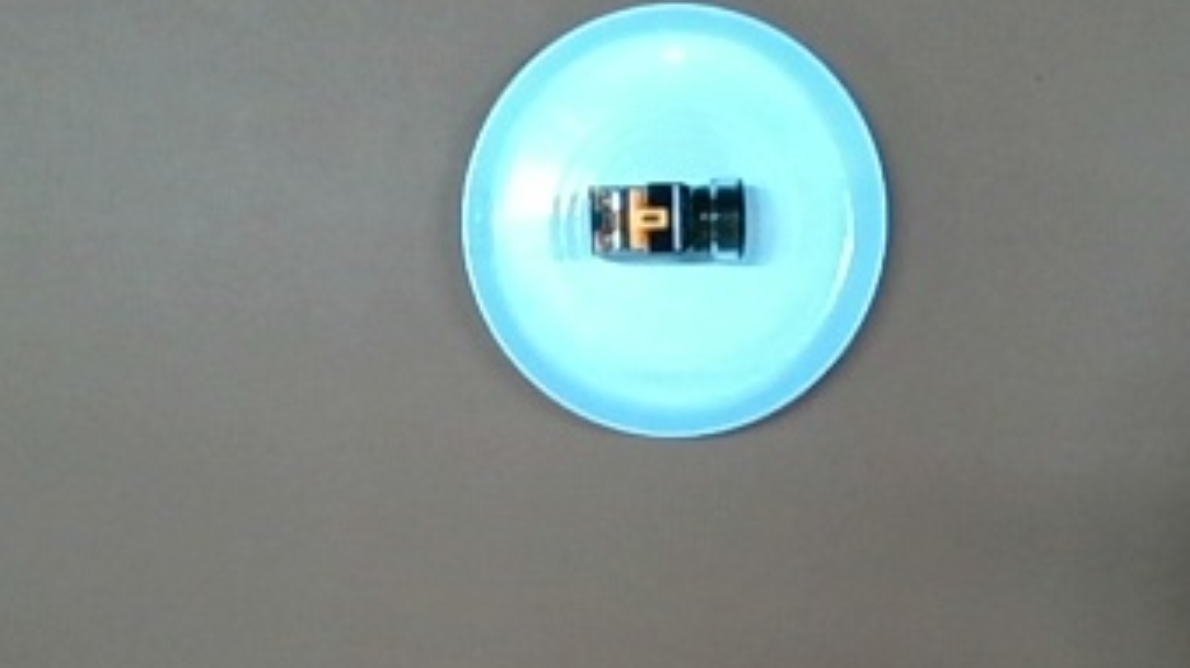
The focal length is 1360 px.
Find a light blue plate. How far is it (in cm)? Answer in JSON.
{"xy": [670, 92], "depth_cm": 59.1}
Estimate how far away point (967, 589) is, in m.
0.629
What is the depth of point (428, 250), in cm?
61.2
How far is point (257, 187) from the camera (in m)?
0.609
